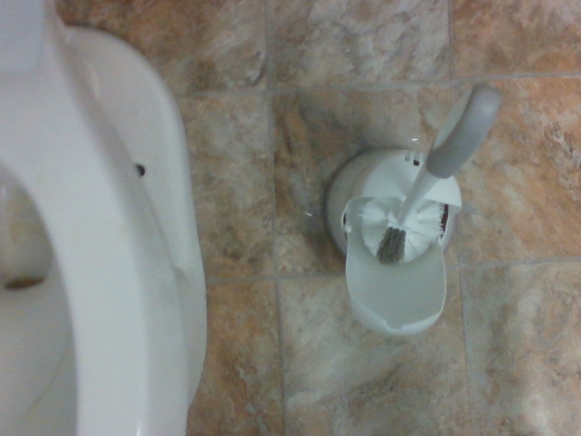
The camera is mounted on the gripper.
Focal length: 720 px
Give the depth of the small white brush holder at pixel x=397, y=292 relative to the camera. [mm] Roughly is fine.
625 millimeters
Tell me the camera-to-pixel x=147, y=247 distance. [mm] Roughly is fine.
419 millimeters
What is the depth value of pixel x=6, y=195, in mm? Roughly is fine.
693 millimeters
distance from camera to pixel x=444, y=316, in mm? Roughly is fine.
755 millimeters
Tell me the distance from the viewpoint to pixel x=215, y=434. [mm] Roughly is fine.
759 millimeters
